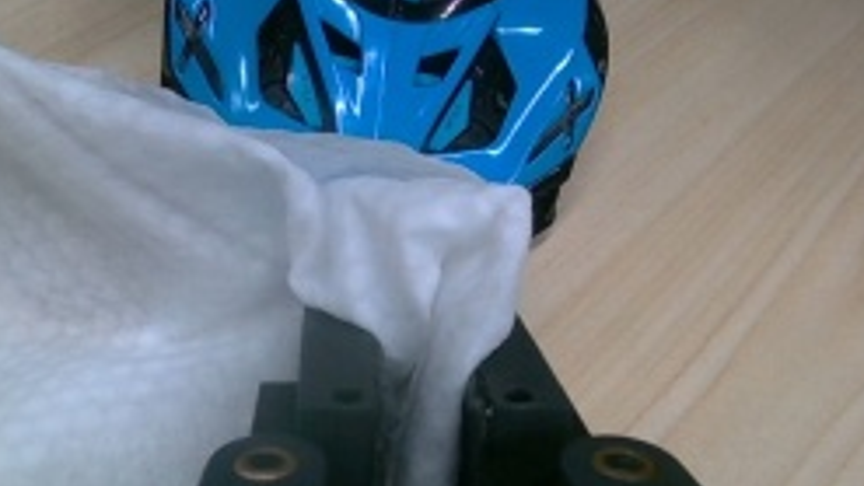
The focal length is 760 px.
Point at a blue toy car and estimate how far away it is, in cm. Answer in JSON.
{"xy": [383, 8], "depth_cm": 11.2}
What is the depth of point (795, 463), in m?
0.12
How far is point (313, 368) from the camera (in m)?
0.07
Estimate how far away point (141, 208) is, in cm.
8.9
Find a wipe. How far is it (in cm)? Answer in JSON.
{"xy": [64, 267], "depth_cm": 9.4}
